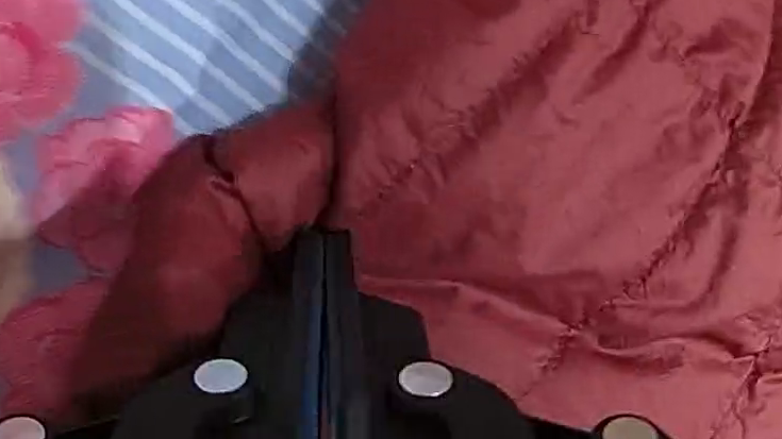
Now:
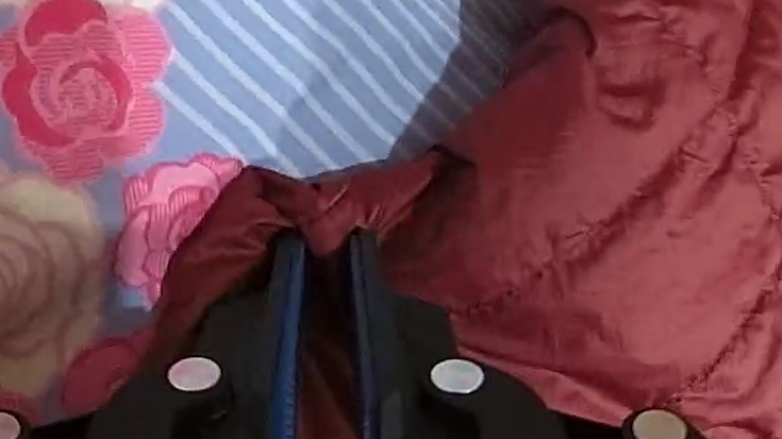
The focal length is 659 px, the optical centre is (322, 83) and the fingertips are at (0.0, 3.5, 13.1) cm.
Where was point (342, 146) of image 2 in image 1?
[265, 85]
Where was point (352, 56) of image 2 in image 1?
[274, 0]
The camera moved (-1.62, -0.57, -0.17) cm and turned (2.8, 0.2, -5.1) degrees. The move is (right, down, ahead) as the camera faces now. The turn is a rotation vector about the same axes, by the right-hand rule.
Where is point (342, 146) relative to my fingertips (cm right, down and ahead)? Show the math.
Match in image 1: (265, 85)
Lens distortion: small
Corrected for the turn = (265, 85) rotated by (-2.8, -0.2, 5.1) degrees = (261, 112)
Disparity in x = 261 - 342 = -81 px
Pixels from centre = 261 - 322 = -61 px
Depth = (focal length * move right - pixels from centre * move ahead) / disparity = (659 * (-1.62) - (-61) * (-0.17)) / (-81) = (-1067.58 - 10.37) / (-81) = -1077.95 / (-81) = 13.3 cm
Right of the camera = (x - centre x) * depth / focal length = (342 - 322) * 13.3 / 659 = 0.4 cm
Down from the camera = (y - centre y) * depth / focal length = (146 - 83) * 13.3 / 659 = 1.3 cm
Offset = (right, down, depth) - fingertips = (0.4, 1.3, 13.3) - (0.0, 3.5, 13.1) = (0.4, -2.2, 0.2) cm
Would the fingertips close on that exact spot? no
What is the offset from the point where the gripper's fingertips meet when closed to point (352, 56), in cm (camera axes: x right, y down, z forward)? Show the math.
Match in image 1: (274, 0)
Lens distortion: small
Corrected for the turn = (274, 0) rotated by (-2.8, -0.2, 5.1) degrees = (278, 28)
Disparity in x = 278 - 352 = -74 px
Pixels from centre = 278 - 322 = -44 px
Depth = (focal length * move right - pixels from centre * move ahead) / disparity = (659 * (-1.62) - (-44) * (-0.17)) / (-74) = (-1067.58 - 7.48) / (-74) = -1075.06 / (-74) = 14.5 cm
Right of the camera = (x - centre x) * depth / focal length = (352 - 322) * 14.5 / 659 = 0.7 cm
Down from the camera = (y - centre y) * depth / focal length = (56 - 83) * 14.5 / 659 = -0.6 cm
Offset = (right, down, depth) - fingertips = (0.7, -0.6, 14.5) - (0.0, 3.5, 13.1) = (0.7, -4.1, 1.4) cm
Would the fingertips close on that exact spot? no
